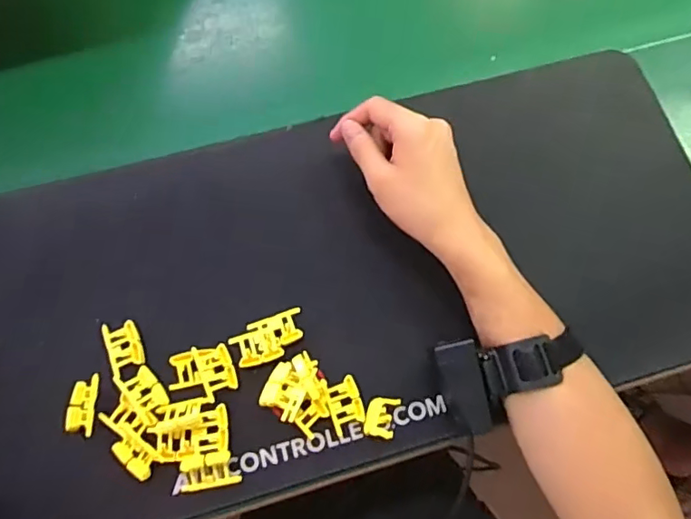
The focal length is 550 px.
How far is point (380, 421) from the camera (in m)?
0.419
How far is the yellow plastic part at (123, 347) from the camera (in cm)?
43.6
